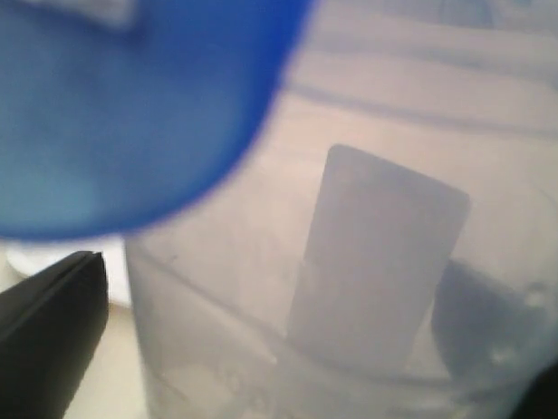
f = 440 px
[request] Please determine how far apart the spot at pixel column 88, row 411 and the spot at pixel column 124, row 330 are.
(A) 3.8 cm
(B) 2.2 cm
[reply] A
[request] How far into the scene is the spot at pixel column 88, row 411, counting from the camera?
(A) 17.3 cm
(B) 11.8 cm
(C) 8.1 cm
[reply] A
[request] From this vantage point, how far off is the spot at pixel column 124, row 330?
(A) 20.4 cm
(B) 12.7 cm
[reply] A
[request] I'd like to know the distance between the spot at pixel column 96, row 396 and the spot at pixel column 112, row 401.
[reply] 0.7 cm.
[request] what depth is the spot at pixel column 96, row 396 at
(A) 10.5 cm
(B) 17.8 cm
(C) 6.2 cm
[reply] B
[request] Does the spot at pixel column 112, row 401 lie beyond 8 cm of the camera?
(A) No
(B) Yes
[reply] B
